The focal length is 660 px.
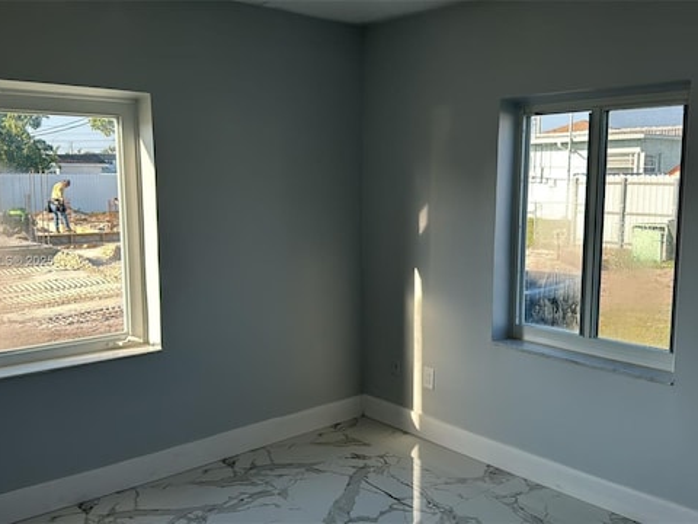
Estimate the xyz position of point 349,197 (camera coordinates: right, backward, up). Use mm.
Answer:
(4, -3931, 385)

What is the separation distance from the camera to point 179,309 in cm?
325

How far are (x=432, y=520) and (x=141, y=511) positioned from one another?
4.18ft

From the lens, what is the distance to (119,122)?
123 inches

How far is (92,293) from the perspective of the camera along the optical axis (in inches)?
124

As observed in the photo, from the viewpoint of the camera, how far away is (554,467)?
314 cm

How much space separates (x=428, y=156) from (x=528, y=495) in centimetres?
177

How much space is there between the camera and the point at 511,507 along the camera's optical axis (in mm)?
2970

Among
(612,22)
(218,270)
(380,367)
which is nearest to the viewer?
(612,22)

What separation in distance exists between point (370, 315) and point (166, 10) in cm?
203

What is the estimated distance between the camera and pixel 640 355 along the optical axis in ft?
9.58

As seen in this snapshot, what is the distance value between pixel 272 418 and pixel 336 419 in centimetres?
46

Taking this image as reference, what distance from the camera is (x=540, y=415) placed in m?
3.20

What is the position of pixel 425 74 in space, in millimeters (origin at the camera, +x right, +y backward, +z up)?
(408, -3552, 1000)

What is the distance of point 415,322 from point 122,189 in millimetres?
1719

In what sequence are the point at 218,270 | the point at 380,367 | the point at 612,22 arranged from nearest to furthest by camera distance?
the point at 612,22, the point at 218,270, the point at 380,367

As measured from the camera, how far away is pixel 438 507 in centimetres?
297

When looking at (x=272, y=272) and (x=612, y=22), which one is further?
(x=272, y=272)

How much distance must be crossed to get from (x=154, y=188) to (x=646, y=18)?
2238mm

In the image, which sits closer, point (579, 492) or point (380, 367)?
point (579, 492)

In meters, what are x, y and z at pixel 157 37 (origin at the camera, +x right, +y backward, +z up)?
(-0.89, -3.05, 1.04)

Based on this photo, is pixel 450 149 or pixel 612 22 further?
pixel 450 149

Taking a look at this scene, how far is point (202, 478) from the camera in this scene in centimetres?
324
